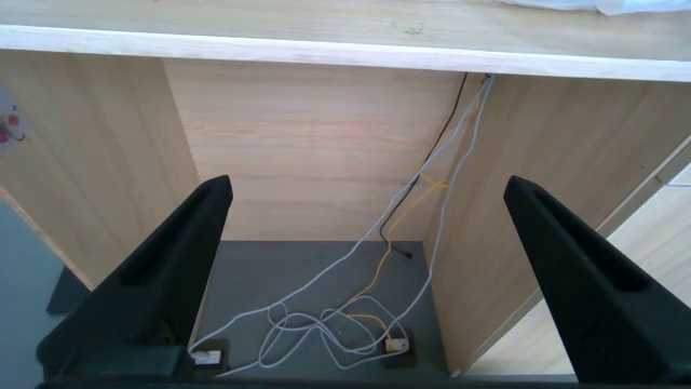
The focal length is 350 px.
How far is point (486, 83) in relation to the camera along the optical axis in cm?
82.7

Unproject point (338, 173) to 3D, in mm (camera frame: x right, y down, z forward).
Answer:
(-20, -81, 1077)

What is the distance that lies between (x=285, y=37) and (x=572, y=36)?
25.7 cm

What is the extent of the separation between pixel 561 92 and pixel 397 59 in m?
0.460

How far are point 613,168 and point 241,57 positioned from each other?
514 millimetres

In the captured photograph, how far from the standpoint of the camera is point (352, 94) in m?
0.885

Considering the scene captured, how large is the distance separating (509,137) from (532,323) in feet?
1.265

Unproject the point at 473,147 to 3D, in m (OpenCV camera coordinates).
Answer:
(0.327, -0.136, 0.923)

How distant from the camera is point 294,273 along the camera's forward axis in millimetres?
1220

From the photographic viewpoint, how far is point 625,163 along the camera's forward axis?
0.489 meters

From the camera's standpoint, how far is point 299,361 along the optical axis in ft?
3.483

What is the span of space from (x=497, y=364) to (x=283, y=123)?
83.3 cm

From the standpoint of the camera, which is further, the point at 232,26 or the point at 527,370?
the point at 527,370

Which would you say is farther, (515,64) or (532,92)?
(532,92)

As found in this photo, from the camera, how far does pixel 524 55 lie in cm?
29.9

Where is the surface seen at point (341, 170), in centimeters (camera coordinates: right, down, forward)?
(-1.0, -9.0, 107.0)

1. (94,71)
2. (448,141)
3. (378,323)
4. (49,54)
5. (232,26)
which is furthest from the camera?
(378,323)

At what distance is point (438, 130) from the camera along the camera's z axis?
97.3 cm

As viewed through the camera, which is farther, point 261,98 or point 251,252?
point 251,252

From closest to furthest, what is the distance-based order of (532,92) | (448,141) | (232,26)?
(232,26), (532,92), (448,141)

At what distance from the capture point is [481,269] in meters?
0.885

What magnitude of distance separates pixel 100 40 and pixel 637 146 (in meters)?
0.604

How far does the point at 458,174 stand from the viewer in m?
1.016
